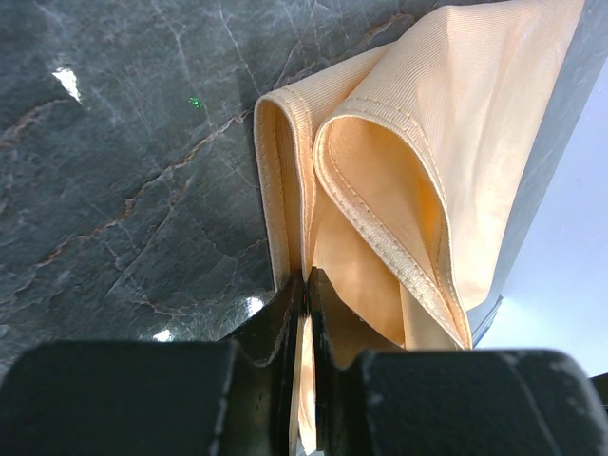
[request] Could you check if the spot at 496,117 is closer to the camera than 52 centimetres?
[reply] yes
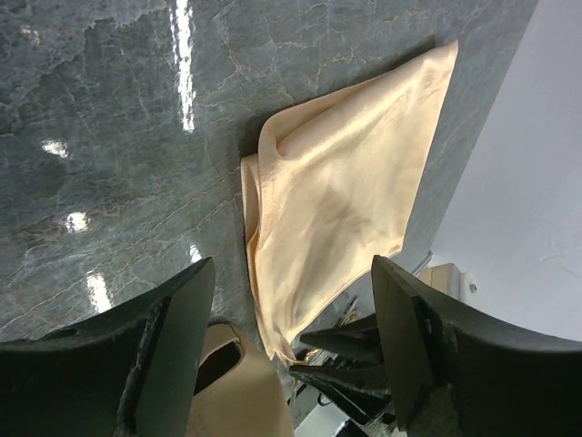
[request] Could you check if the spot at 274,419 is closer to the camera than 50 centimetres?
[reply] yes
